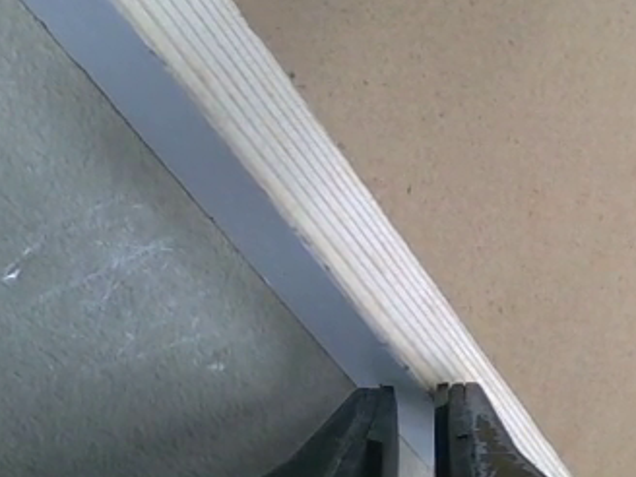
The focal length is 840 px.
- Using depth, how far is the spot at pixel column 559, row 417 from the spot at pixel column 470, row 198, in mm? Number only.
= 57
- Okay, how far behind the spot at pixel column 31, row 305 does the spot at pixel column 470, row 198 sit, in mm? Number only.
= 43
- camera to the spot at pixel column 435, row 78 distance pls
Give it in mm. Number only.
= 159
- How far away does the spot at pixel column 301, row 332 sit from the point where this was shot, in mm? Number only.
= 149
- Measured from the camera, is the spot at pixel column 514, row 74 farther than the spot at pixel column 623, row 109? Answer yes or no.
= No.
